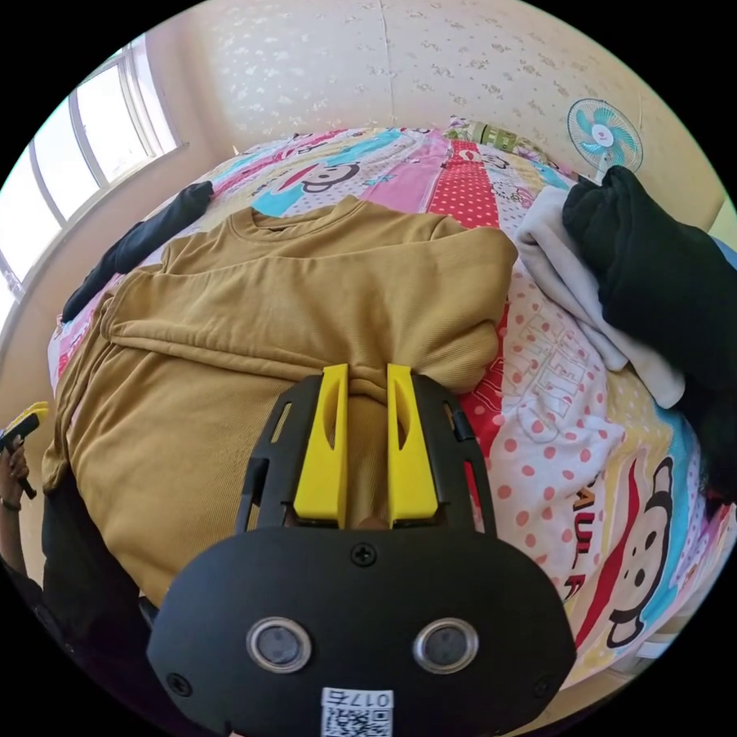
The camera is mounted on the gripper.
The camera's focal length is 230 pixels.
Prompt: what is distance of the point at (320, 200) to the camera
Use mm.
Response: About 360 mm

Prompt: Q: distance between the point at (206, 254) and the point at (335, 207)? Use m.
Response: About 0.210 m

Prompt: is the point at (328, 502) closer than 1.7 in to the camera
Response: Nope

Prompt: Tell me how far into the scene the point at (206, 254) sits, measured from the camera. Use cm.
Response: About 27.5 cm

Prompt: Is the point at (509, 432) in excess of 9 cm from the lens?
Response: Yep

